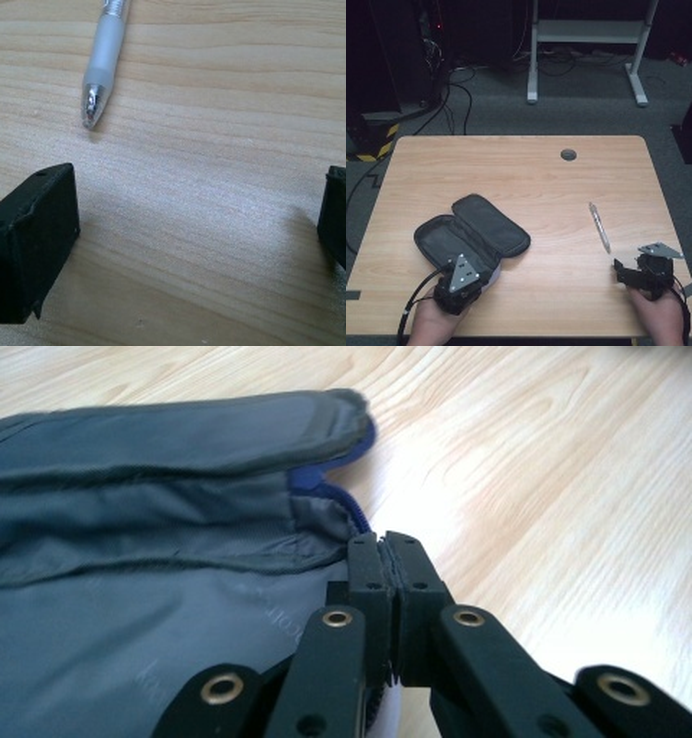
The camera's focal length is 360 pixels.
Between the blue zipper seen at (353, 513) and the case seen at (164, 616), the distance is 3.9 inches.
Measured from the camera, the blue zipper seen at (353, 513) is 6.5 inches away.
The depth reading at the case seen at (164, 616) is 6.3 inches.
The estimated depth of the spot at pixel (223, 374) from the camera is 10.1 inches.
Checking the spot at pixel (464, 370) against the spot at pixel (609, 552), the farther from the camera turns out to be the spot at pixel (464, 370).
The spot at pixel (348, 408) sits 7.6 inches from the camera.
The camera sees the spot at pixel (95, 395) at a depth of 9.8 inches.
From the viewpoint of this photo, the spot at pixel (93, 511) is 7.0 inches away.
